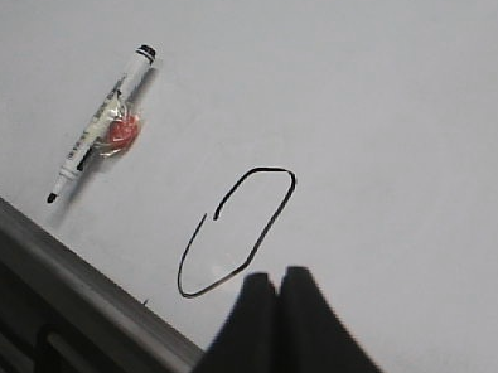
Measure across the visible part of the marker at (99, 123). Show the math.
Actual size ≈ 13.7 cm
Edges: (48, 202), (150, 47)
Size in the image = sqrt((150 - 48)^2 + (202 - 47)^2) = 186 px
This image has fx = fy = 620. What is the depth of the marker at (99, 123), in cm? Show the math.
Distance = focal length * actual size / size in the image = 620 * 13.7 / 186 = 45.7 cm
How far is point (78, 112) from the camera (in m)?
0.510
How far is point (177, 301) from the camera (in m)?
0.381
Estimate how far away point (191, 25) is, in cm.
49.4
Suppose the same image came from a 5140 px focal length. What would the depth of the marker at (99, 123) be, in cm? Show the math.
Distance = focal length * actual size / size in the image = 5140 * 13.7 / 186 = 378.6 cm
